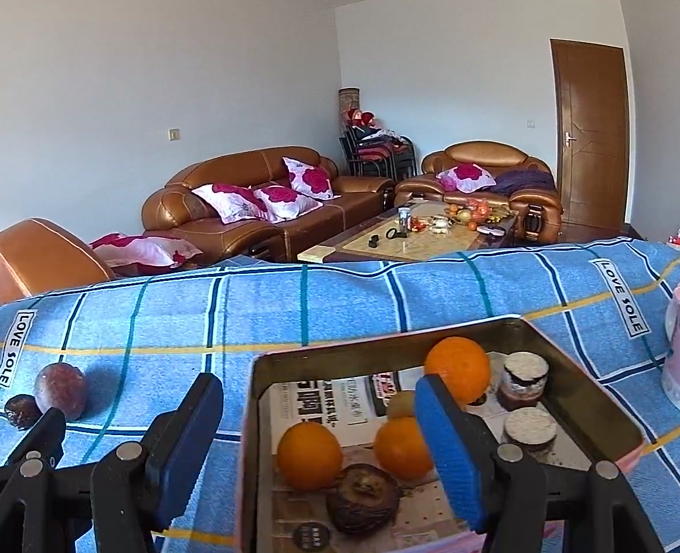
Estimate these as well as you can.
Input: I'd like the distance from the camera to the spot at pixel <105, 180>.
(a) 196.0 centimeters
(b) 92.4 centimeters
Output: (a) 196.0 centimeters
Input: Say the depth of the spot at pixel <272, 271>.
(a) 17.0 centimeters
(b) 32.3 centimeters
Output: (b) 32.3 centimeters
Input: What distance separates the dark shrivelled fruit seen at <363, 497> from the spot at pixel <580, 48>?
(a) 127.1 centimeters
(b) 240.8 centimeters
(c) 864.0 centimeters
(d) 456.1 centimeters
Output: (d) 456.1 centimeters
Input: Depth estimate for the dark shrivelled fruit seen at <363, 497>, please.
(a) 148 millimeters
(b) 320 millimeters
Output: (a) 148 millimeters
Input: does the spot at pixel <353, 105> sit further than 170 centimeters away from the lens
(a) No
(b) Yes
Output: (b) Yes
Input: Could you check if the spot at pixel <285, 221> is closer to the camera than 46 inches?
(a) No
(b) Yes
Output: (a) No
